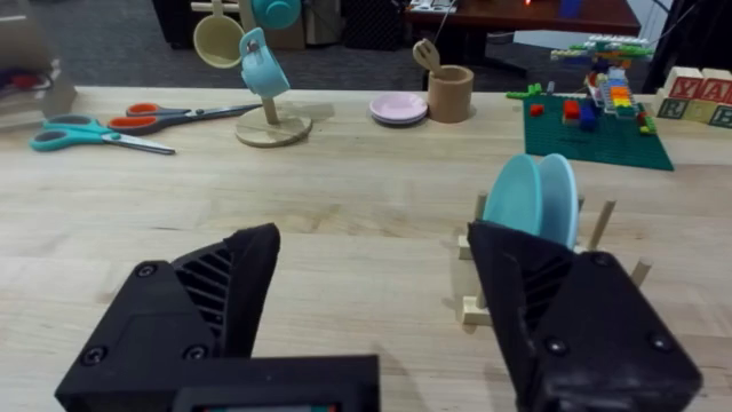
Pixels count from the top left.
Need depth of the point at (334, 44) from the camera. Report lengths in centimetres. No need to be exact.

325

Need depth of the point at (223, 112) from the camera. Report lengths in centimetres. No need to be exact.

59

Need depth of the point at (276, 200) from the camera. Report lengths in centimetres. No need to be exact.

45

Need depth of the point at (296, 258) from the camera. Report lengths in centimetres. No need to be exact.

38

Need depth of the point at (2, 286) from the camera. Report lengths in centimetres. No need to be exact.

36

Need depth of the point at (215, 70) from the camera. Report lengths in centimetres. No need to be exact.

295

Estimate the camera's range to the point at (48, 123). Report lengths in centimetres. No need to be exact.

57

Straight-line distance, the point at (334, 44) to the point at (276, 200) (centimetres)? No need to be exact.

306

